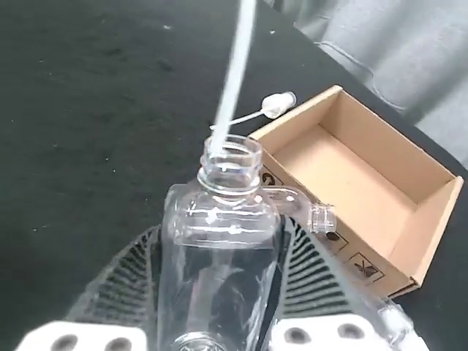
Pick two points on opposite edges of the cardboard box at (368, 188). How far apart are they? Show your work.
Real size ≈ 15.0 cm
Edge pixels: (289, 112), (434, 251)
Size in pixels = √((434 − 289)² + (251 − 112)²) = 201 px
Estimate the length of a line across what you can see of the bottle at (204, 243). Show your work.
Real size ≈ 4.0 cm
Edge pixels: (161, 241), (278, 247)
Size in pixels = √((278 − 161)² + (247 − 241)²) = 117 px
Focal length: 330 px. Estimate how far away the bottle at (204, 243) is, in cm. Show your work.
Depth = focal length × real size ÷ size in pixels = 330 × 4.0 ÷ 117 = 11.3 cm
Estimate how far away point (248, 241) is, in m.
0.112
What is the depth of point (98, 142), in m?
0.260
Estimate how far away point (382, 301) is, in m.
0.232
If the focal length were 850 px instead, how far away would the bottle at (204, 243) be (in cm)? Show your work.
Depth = focal length × real size ÷ size in pixels = 850 × 4.0 ÷ 117 = 29.1 cm
